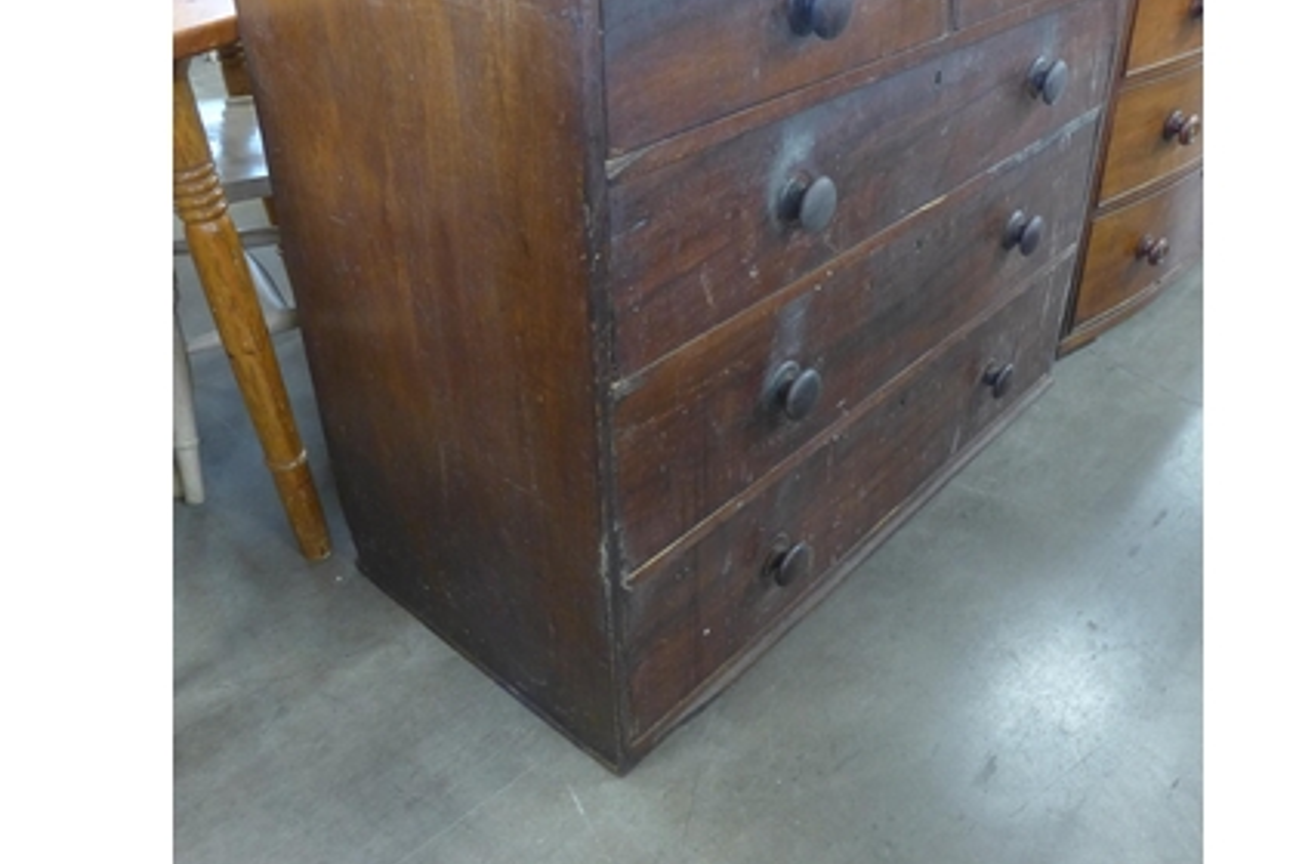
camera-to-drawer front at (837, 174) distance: 1.84 metres
